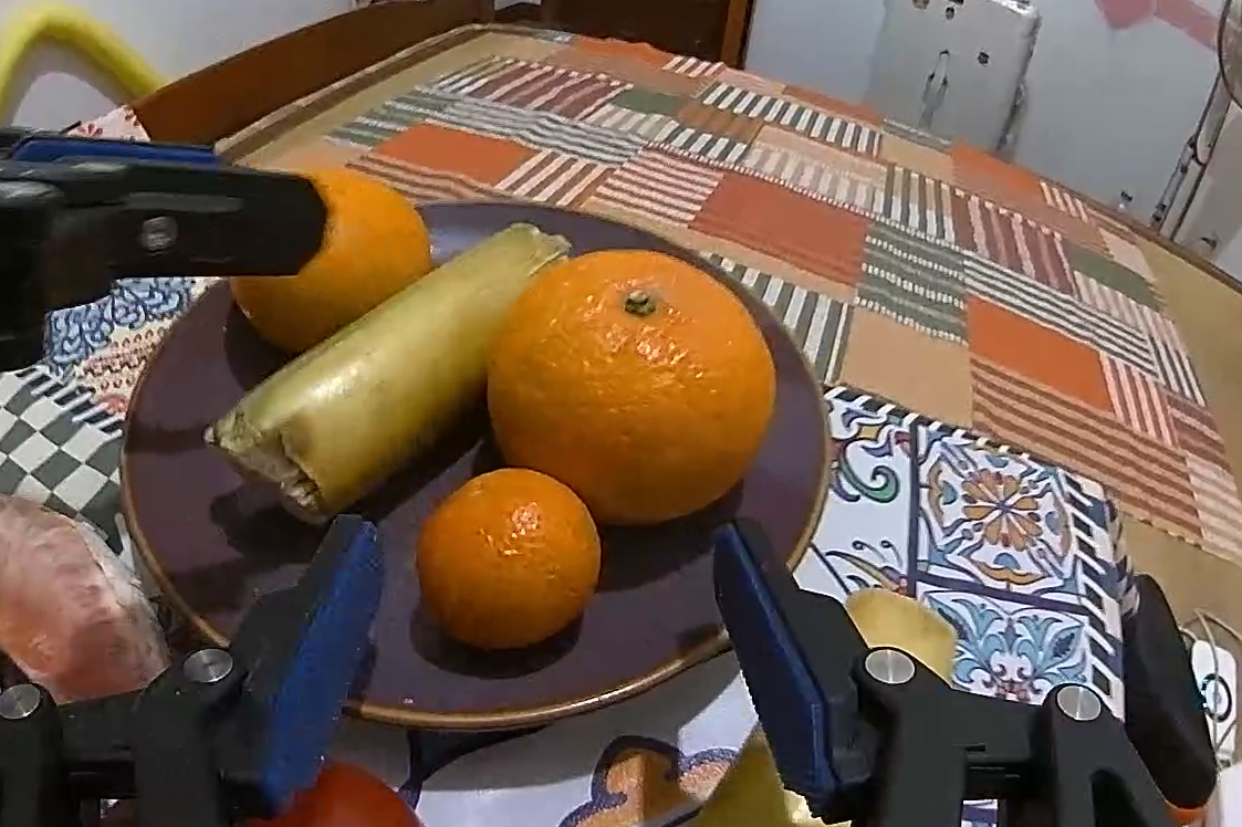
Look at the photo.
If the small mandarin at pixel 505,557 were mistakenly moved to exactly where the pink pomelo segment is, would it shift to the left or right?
left

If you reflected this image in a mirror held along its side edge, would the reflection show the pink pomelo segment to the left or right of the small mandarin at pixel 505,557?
right

